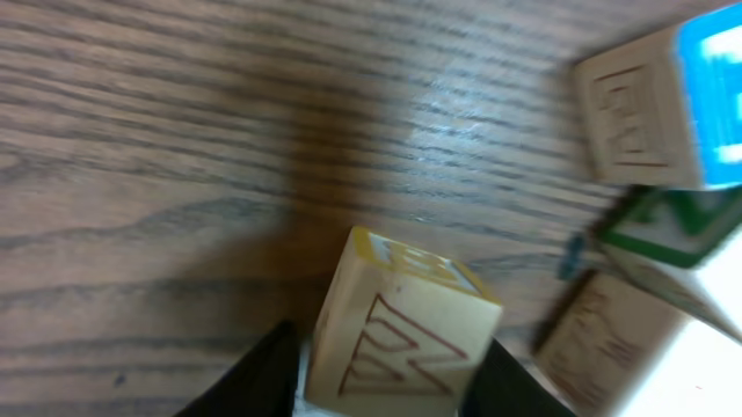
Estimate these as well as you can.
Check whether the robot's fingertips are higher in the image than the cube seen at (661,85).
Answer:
No.
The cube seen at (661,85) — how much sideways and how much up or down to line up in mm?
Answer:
To point right at the cube seen at (661,85), I need to shift 53 millimeters right and 63 millimeters up.
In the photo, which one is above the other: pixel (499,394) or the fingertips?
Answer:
The fingertips appear above pixel (499,394) in the photo.
